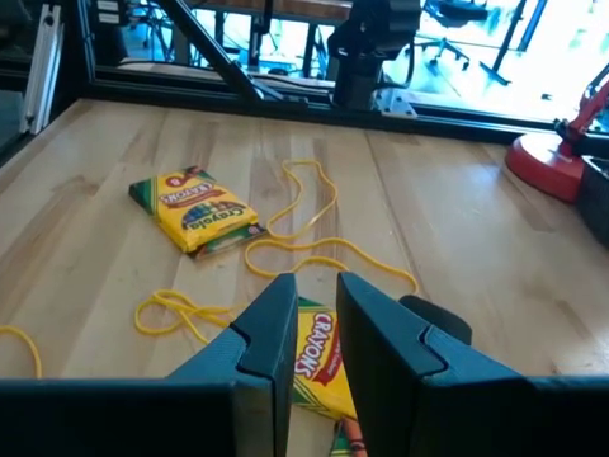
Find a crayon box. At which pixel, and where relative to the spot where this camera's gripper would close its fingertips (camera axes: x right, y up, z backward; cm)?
[319,362], offset (0.3, -6.1, -13.4)

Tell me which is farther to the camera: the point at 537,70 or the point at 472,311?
the point at 537,70

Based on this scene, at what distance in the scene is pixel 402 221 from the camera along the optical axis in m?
0.40

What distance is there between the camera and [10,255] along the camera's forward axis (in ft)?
0.94

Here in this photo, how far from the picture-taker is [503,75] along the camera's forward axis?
144.44 inches

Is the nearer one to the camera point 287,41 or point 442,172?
point 442,172

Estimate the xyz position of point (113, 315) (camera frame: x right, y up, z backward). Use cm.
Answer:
(-12.3, -5.6, -25.9)

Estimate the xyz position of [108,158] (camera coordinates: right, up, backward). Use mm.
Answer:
(-200, 72, -411)

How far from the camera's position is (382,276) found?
0.33 metres

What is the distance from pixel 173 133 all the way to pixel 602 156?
1.701ft

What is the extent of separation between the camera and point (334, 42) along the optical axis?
20.14 inches

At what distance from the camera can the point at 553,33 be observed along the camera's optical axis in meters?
3.71

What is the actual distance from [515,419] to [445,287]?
30.3 centimetres

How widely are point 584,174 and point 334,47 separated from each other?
32.1 cm

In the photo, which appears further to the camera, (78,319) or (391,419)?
(78,319)

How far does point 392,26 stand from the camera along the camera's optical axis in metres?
0.47

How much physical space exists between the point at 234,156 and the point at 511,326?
30.8cm

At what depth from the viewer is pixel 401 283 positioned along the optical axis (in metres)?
0.33
